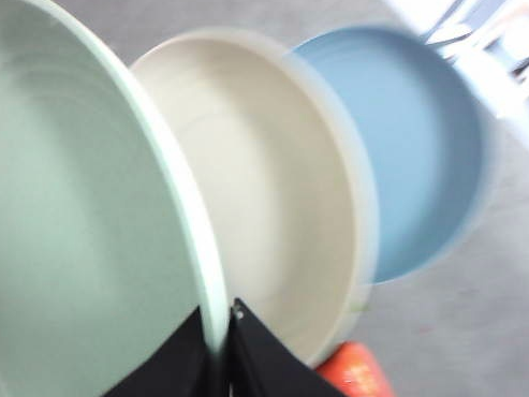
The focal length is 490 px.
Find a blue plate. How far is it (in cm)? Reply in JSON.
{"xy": [410, 104], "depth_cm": 37.3}
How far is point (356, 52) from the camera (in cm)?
37.8
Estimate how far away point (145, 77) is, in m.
0.281
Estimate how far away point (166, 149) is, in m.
0.105
